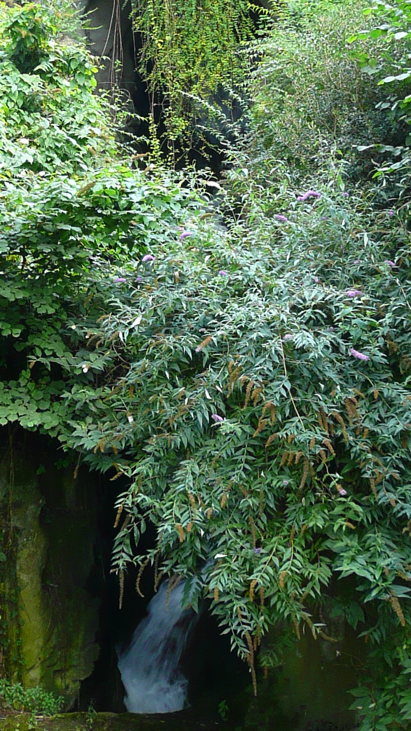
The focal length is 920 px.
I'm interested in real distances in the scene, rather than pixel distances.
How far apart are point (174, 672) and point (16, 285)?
394 centimetres

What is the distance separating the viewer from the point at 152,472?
486 cm

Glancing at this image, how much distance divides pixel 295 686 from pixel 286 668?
0.12 metres

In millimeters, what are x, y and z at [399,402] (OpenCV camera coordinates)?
(959, 168, 4702)

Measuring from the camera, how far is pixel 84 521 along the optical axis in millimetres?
6905

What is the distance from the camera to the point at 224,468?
4.71m

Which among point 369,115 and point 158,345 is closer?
point 158,345

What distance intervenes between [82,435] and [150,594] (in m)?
3.93

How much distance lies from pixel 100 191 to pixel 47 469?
86.0 inches

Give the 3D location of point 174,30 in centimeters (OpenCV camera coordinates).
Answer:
(-36, -399, 1056)

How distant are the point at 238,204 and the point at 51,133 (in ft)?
4.85

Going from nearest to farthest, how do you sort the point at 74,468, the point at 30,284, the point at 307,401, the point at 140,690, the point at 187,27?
the point at 307,401 → the point at 30,284 → the point at 74,468 → the point at 140,690 → the point at 187,27

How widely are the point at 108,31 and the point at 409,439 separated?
8872 mm

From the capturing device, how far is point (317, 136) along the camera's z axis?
6244 mm

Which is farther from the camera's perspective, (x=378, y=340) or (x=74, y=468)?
(x=74, y=468)

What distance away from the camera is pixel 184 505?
15.5 feet

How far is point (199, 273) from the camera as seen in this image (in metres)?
5.11

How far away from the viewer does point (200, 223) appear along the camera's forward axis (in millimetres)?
5495

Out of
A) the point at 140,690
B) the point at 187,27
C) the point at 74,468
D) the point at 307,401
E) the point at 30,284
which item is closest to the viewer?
the point at 307,401

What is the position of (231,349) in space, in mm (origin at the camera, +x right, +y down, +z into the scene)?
(130, -94, 4806)

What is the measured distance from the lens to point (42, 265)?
5.48 m

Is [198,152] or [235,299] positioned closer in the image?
[235,299]

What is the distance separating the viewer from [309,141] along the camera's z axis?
6355 mm
